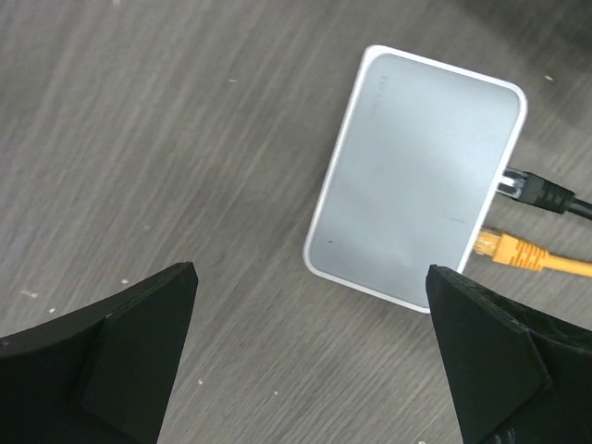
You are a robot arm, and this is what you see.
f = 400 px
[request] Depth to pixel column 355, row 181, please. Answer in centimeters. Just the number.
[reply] 17.3
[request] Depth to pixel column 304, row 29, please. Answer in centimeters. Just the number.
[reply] 18.8
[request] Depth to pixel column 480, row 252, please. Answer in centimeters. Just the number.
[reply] 17.3
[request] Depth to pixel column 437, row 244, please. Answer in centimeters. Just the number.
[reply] 16.9
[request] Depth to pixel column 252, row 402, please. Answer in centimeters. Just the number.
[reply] 23.0
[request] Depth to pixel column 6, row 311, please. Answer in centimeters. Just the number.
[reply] 25.8
